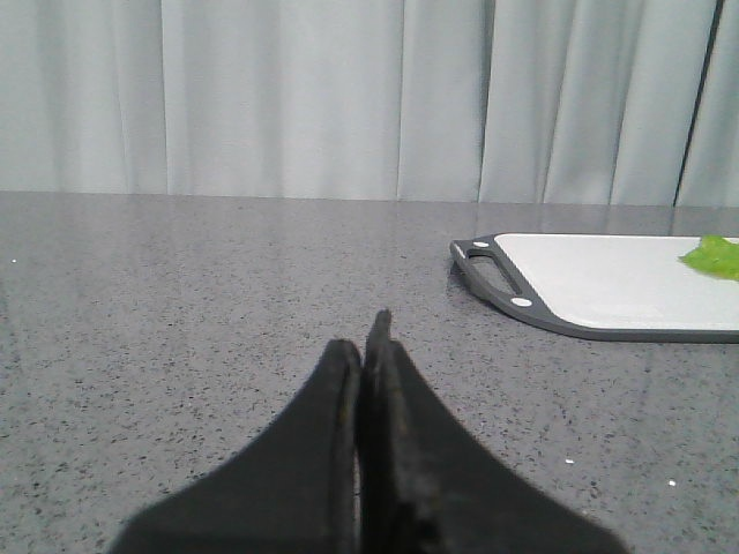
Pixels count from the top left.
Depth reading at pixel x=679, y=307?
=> Roughly 42.7 cm
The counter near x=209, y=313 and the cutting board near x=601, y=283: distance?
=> Roughly 31.2 cm
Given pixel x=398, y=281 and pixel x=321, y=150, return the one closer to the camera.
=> Pixel x=398, y=281
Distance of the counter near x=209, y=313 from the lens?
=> Roughly 40.8 cm
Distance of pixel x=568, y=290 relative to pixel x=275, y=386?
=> Roughly 25.4 cm
